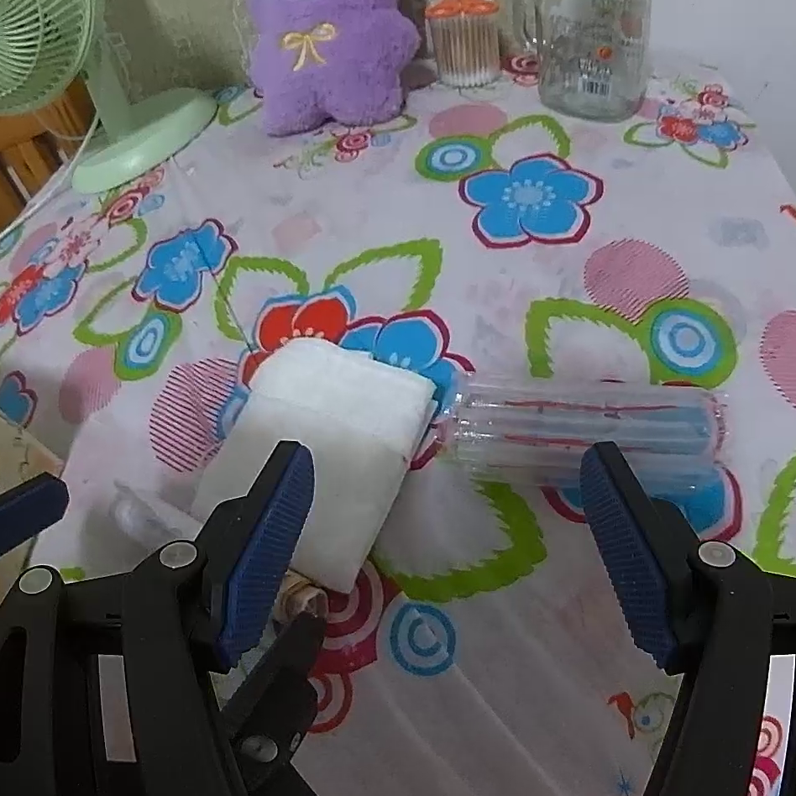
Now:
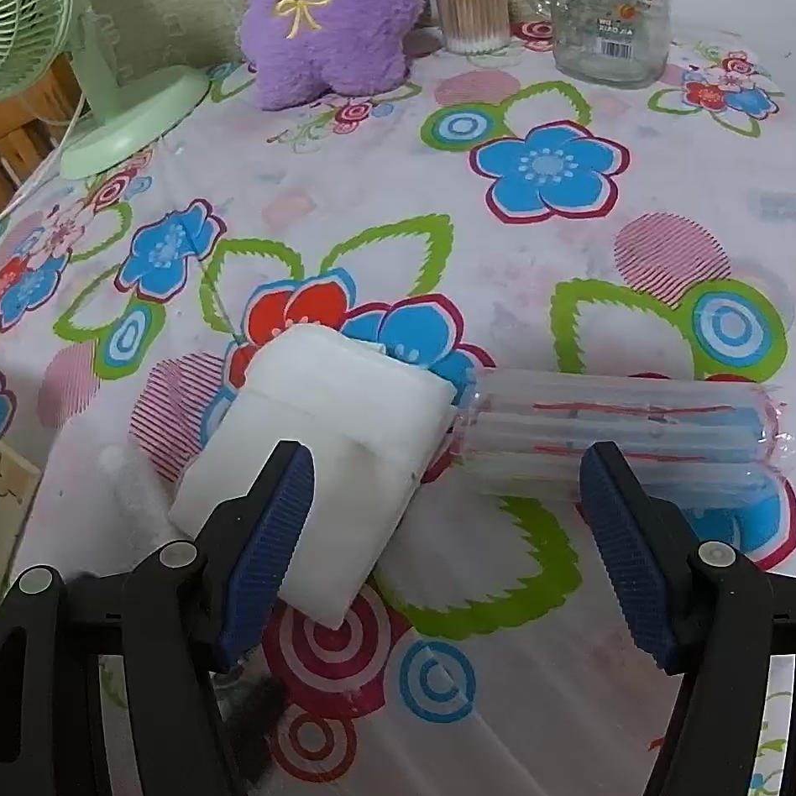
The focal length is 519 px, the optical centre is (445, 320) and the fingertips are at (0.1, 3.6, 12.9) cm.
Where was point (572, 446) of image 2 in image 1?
[537, 436]
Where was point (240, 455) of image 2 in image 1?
[246, 454]
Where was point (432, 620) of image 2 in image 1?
[419, 586]
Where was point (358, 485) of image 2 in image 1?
[356, 473]
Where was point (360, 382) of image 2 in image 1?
[358, 385]
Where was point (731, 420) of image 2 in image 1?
[679, 418]
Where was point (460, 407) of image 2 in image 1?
[443, 405]
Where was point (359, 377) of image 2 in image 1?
[358, 381]
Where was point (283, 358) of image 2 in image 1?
[289, 366]
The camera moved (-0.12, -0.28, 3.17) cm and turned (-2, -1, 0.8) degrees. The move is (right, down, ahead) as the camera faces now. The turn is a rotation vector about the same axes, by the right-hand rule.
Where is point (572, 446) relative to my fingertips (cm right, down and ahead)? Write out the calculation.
Same point in image 1: (537, 436)
Lens distortion: small
Corrected for the turn = (537, 436) rotated by (2, 1, -0.8) degrees = (547, 416)
Shift in y = 416 - 446 = -30 px
Pixels from centre = 416 - 320 = 96 px
Depth = (focal length × move down - pixels from centre × move ahead) / shift = (519 × (-0.28) - 96 × 3.17) / (-30) = (-145.32 - 304.32) / (-30) = -449.64 / (-30) = 15.0 cm
Right of the camera ≈ 3.8 cm
Down from the camera ≈ 3.8 cm
Offset = (right, down, depth) - fingertips = (3.8, 3.8, 15.0) - (0.1, 3.6, 12.9) = (3.7, 0.2, 2.1) cm
Between the fingers? no
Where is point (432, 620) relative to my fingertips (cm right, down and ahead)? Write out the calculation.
Same point in image 1: (419, 586)
Lens distortion: too large to triangulate
Depth ≈ 13.9 cm
Right of the camera ≈ -0.4 cm
Down from the camera ≈ 9.2 cm
Offset = (right, down, depth) - fingertips = (-0.4, 9.2, 13.9) - (0.1, 3.6, 12.9) = (-0.5, 5.6, 1.0) cm
Between the fingers? no
